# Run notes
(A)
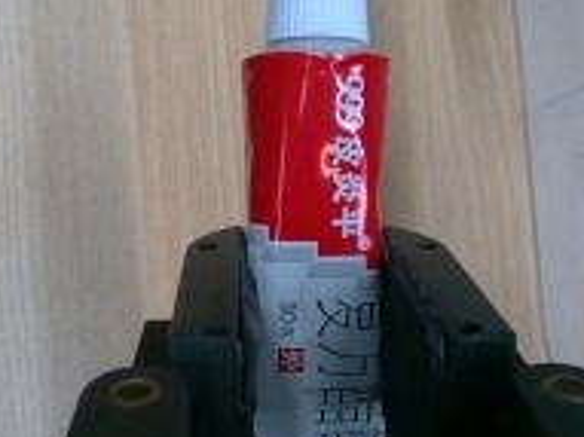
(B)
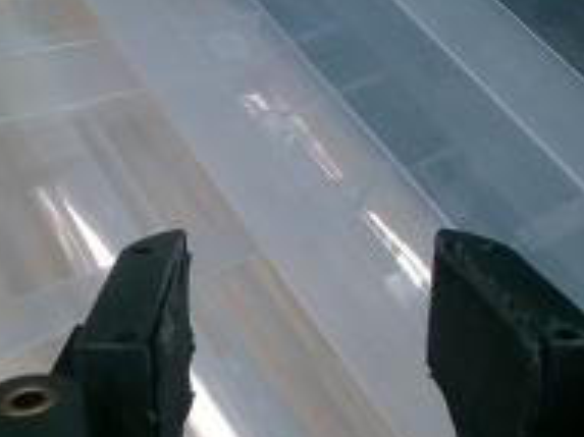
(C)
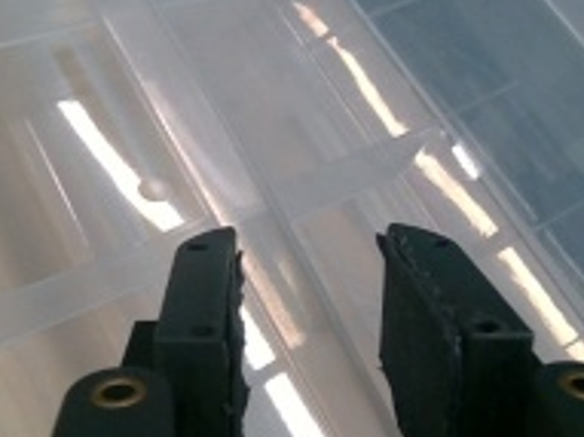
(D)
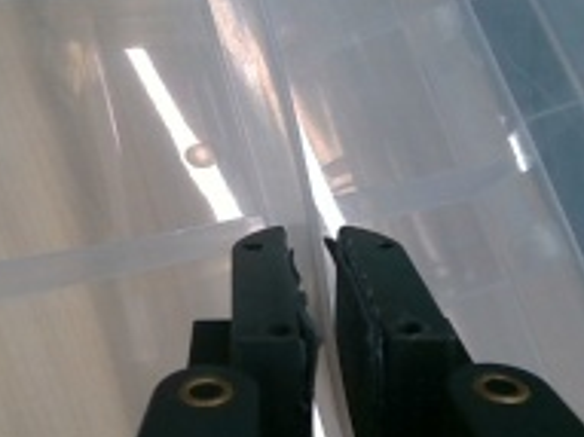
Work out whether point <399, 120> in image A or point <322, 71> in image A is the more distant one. point <399, 120> in image A
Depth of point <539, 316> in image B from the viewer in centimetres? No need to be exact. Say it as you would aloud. eight centimetres
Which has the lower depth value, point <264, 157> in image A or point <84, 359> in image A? point <264, 157> in image A
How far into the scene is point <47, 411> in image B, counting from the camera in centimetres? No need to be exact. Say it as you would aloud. six centimetres
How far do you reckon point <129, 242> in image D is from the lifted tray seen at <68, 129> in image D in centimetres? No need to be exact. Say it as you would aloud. six centimetres
